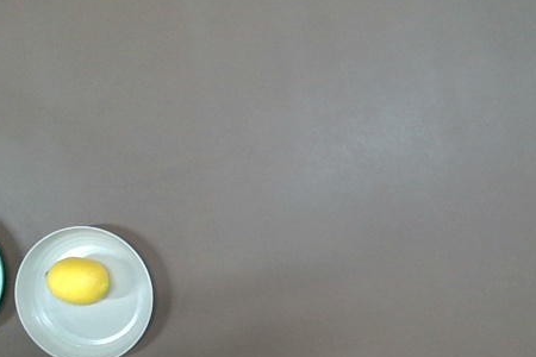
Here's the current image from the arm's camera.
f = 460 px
**Question:** For a 10 cm opening, is the lemon located at 78,281 narrow enough?
**Answer:** Yep.

